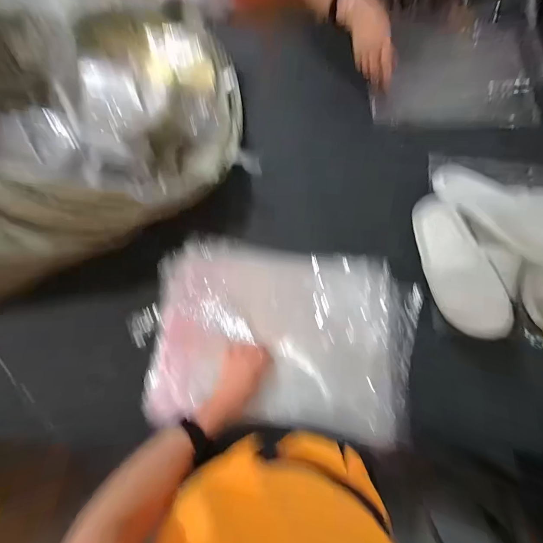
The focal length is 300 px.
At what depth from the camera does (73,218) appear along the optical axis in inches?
17.17

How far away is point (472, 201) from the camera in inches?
22.61

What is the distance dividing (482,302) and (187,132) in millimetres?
669

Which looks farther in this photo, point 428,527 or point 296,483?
point 428,527

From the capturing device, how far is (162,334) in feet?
1.806

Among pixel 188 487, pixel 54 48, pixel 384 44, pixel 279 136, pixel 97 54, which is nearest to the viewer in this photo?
pixel 188 487

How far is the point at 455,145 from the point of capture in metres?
0.782

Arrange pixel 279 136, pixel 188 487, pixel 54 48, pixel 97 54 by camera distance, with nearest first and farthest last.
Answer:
pixel 188 487 < pixel 54 48 < pixel 97 54 < pixel 279 136

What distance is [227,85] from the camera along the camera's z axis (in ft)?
2.260

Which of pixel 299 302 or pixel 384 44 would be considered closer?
pixel 299 302

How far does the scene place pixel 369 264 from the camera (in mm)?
561

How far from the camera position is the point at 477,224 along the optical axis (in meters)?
0.558

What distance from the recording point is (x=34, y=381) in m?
0.559

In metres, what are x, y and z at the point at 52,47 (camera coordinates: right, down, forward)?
(-0.362, -0.369, 0.468)

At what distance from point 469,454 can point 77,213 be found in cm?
111.2

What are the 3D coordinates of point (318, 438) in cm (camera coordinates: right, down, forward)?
(6.7, 24.2, 44.2)

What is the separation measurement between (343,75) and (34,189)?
0.694 metres

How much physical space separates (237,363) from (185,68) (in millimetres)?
626

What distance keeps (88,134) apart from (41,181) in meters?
0.146

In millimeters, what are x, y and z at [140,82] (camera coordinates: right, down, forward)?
(-254, -366, 556)

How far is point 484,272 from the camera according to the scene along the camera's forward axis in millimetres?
545

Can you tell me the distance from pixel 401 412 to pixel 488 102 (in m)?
0.742

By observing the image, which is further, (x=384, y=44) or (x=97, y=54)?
(x=384, y=44)
